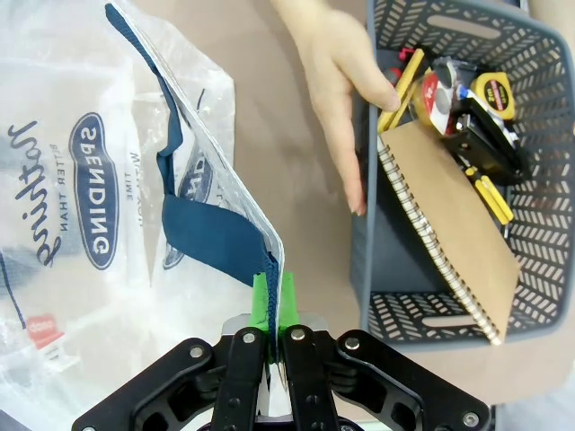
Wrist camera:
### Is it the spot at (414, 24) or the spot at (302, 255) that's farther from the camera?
The spot at (302, 255)

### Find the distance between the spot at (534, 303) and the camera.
278mm

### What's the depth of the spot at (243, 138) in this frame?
363mm

